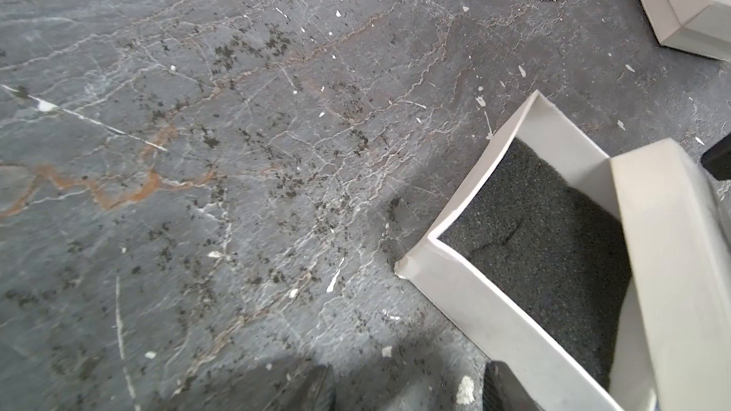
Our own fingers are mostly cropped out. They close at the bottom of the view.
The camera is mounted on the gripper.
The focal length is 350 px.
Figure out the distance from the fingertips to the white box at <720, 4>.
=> 271mm
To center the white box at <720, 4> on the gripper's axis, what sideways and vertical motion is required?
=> right by 189mm, up by 87mm
